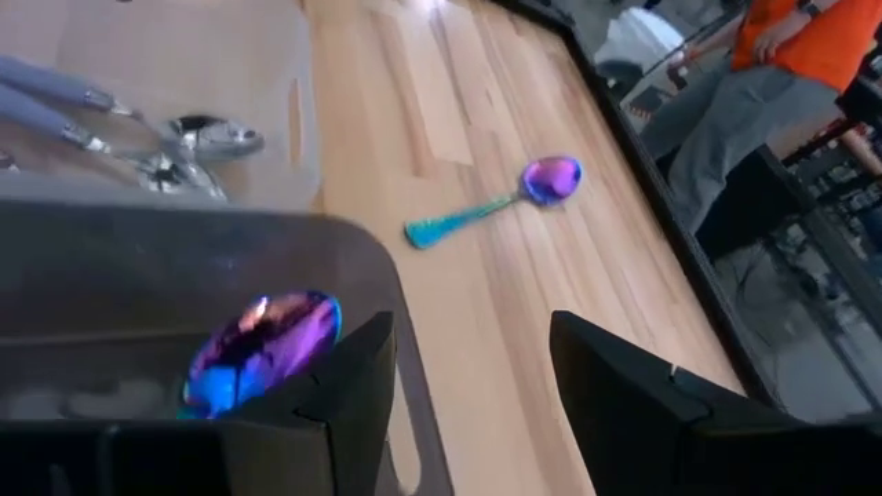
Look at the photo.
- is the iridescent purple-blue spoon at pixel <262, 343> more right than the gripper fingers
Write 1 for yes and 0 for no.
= 0
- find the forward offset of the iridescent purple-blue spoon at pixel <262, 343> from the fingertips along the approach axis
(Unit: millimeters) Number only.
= 51
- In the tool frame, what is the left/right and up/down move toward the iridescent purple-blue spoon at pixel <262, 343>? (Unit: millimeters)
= left 78 / down 37
